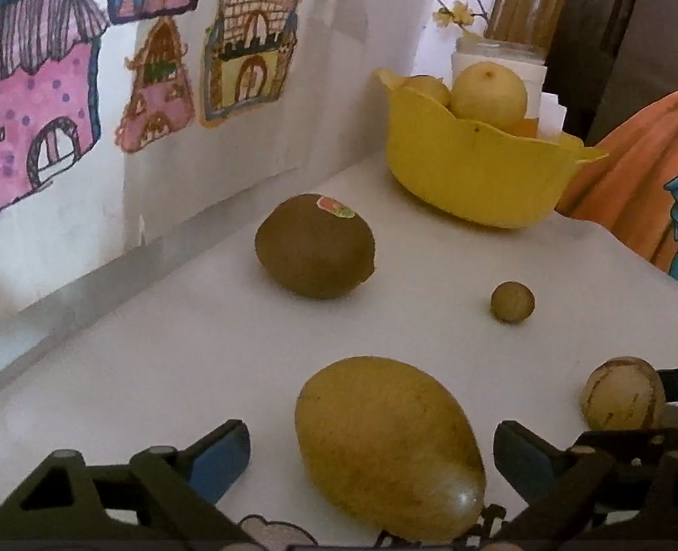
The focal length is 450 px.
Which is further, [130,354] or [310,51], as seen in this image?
[310,51]

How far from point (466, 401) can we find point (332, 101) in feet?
0.83

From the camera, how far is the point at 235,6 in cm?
19.0

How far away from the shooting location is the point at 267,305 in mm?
233

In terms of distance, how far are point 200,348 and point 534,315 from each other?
21.4cm

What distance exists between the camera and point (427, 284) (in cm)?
28.4

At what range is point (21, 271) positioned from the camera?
0.14 meters

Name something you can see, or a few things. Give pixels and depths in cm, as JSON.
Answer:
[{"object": "white worktop", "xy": [130, 383], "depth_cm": 16.9}, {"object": "brown stickered kiwi", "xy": [316, 246], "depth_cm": 22.6}, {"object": "yellow oval fruit", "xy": [390, 448], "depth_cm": 11.9}]

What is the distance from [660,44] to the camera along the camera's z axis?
0.48 metres

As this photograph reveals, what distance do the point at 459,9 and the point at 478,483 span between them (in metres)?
0.42

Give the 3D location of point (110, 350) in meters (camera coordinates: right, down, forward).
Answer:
(-0.104, 0.031, 0.181)

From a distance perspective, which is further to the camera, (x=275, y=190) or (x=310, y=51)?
(x=275, y=190)

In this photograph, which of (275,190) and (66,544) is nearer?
(66,544)

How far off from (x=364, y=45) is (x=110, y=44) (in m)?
0.25

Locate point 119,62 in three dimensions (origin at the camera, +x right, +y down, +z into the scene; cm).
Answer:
(-8.7, -8.5, 14.5)

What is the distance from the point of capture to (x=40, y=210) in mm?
138

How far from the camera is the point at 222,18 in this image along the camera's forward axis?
18.6cm

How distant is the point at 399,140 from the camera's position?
0.36 metres
